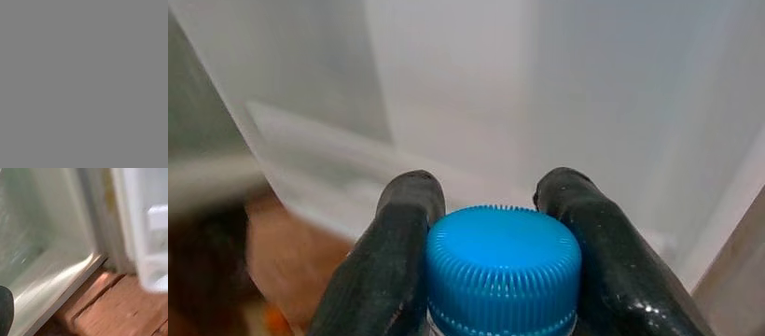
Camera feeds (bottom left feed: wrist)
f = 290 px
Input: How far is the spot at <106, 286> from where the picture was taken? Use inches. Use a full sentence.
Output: The depth of the spot at <106, 286> is 19.5 inches.
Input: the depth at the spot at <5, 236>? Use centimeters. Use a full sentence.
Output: The spot at <5, 236> has a depth from the camera of 44.8 centimeters.
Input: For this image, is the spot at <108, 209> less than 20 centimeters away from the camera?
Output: no
